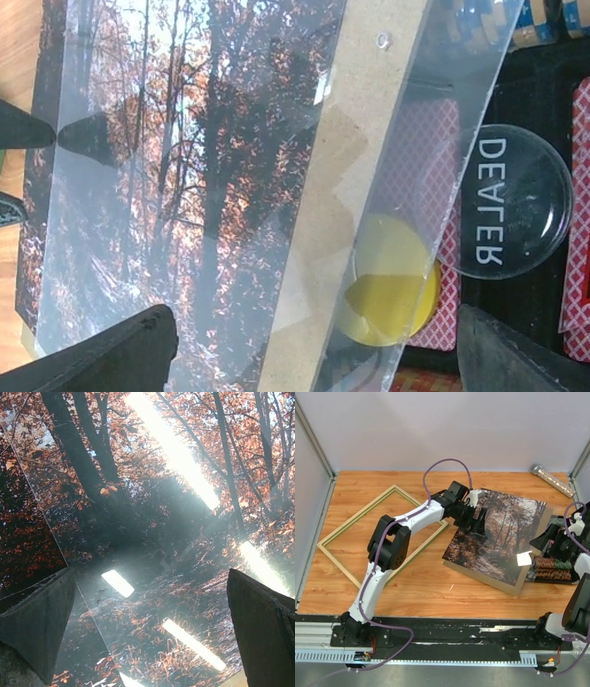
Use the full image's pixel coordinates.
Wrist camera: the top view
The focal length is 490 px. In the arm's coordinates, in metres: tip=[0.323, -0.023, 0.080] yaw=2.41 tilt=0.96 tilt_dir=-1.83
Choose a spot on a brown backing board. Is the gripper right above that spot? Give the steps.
Brown backing board: at (370, 80)
Going straight down, the gripper lands at: (330, 313)
Gap right in the image ≈ 0.019 m
Gap up in the image ≈ 0.069 m
Image right, in the arm's axes = (cos(yaw), sin(yaw)) = (cos(2.41), sin(2.41)) = (-0.744, 0.668)
Image up, in the arm's axes = (-sin(yaw), cos(yaw)) = (-0.668, -0.744)
Move = gap right × image right + gap up × image up = 0.019 × (-0.744, 0.668) + 0.069 × (-0.668, -0.744) = (-0.060, -0.039) m
New position = tip + move = (0.323, -0.023) + (-0.060, -0.039) = (0.263, -0.062) m
Length of the move = √((-0.060)² + (-0.039)²) = 0.072 m
Lined up (within 0.02 m)? 0.072 ≥ 0.02, so no
